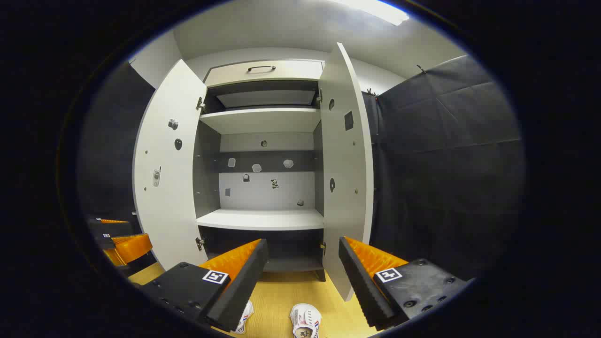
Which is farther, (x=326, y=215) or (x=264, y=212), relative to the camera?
(x=264, y=212)

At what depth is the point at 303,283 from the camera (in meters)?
0.448

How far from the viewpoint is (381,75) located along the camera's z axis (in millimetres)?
1322

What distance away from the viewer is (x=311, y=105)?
0.737 meters

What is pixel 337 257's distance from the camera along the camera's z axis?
0.323 metres

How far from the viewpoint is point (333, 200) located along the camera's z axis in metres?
0.387

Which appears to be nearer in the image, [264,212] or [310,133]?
[264,212]

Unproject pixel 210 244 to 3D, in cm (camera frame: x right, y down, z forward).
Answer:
(-38.4, 34.1, 47.2)

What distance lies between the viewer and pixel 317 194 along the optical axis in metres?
0.672

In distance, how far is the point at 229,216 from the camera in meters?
0.530

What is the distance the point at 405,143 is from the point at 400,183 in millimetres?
312

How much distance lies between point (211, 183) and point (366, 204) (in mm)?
645

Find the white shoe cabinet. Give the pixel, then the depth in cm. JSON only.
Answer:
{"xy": [263, 218], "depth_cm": 53.8}

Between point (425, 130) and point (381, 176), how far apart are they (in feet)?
1.801

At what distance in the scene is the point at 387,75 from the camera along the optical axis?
1352 millimetres

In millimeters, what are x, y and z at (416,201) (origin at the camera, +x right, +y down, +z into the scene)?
(714, 199, 711)

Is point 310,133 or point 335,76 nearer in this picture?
point 335,76

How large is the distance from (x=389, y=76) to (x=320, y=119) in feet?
6.055
